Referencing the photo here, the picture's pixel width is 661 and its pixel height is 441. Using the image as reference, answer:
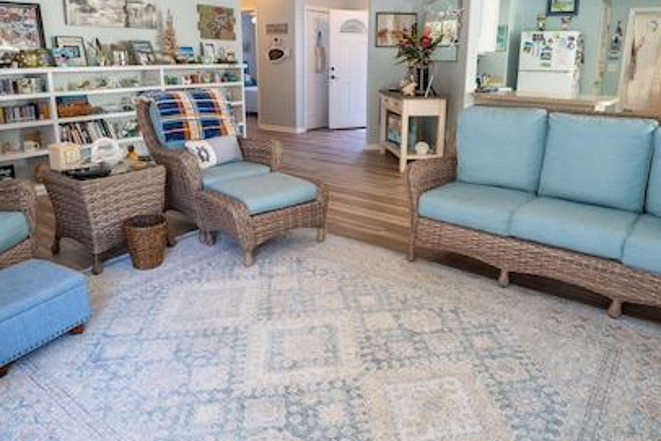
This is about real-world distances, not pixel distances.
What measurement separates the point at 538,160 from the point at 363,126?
6.15 m

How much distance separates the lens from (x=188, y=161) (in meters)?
3.19

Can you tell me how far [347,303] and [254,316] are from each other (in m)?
0.48

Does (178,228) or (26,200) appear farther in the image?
(178,228)

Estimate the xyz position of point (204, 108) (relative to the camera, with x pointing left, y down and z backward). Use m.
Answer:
(0.96, -0.86, -3.63)

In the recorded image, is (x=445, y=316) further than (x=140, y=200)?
No

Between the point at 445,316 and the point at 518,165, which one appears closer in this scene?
the point at 445,316

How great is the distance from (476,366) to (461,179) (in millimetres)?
1461

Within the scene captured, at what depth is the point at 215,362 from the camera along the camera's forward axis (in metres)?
2.09

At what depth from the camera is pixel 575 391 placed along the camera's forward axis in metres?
1.91

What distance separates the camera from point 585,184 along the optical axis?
106 inches

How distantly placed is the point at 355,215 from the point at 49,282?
7.72 ft

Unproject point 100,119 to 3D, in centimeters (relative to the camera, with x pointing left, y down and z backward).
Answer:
(238, -105, -495)

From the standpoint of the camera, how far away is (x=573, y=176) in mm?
2741

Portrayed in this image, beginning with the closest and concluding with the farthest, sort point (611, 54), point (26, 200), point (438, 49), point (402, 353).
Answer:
point (402, 353) → point (26, 200) → point (438, 49) → point (611, 54)

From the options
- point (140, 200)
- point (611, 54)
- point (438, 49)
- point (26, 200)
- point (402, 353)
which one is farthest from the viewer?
point (611, 54)

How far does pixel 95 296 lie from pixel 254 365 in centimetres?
110

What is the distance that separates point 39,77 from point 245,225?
3029 millimetres

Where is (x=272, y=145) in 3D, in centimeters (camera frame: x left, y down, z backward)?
(43, -57, -361)

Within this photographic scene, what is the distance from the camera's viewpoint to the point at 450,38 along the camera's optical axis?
5280 millimetres

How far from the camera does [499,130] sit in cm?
297

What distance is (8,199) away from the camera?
99.4 inches

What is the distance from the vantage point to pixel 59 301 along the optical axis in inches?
82.3
